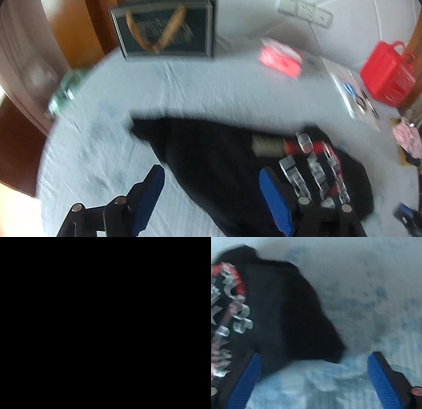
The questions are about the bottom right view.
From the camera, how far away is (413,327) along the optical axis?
0.666 feet

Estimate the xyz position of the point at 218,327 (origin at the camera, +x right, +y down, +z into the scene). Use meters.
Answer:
(-0.144, 0.010, 0.245)

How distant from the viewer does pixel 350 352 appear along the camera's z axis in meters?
0.216

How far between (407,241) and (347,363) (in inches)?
7.98

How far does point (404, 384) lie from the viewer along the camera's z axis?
8.0 centimetres

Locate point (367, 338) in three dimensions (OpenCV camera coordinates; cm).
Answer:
(6.1, 1.9, 21.5)

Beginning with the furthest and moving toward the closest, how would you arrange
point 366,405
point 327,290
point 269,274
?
point 327,290, point 269,274, point 366,405

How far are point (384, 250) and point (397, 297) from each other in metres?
0.079

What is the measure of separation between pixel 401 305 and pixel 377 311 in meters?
0.033

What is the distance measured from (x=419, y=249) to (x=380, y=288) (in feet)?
0.312

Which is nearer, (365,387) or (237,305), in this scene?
(365,387)

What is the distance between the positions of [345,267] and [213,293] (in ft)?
0.680

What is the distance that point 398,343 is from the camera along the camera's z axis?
0.664 feet

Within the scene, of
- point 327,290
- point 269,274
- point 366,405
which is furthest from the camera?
point 327,290

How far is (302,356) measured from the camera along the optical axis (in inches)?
8.05

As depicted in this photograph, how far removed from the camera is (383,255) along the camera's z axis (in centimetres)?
24.6

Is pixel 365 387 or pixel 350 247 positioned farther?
pixel 350 247

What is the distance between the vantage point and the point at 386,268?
0.238 metres

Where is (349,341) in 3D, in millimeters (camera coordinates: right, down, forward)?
(40, 22, 221)

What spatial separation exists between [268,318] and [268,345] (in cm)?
3.1

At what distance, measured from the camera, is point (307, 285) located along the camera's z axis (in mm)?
222

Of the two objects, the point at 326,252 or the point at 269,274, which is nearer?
the point at 269,274

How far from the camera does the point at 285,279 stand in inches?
8.35
